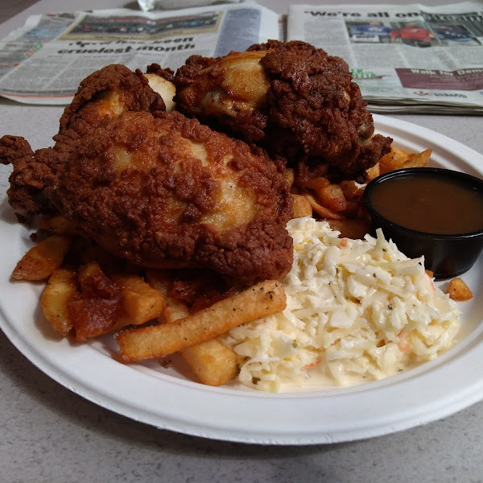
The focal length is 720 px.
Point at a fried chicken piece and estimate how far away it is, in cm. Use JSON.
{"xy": [178, 197], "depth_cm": 30.1}
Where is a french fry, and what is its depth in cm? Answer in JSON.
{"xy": [202, 324], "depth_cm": 28.6}
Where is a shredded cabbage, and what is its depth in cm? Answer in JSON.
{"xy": [344, 315], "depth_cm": 30.7}
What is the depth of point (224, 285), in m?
0.316
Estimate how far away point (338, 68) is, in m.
0.345
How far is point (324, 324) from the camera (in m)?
0.307
